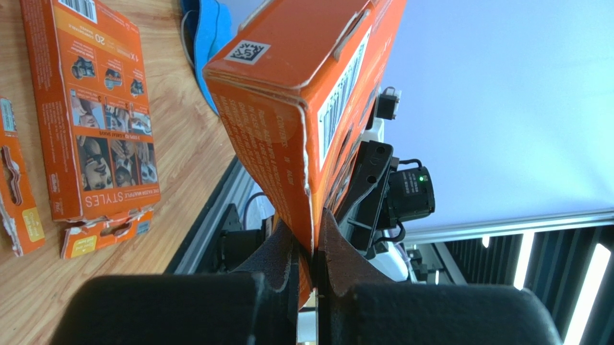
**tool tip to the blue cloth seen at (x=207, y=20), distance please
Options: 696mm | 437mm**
437mm

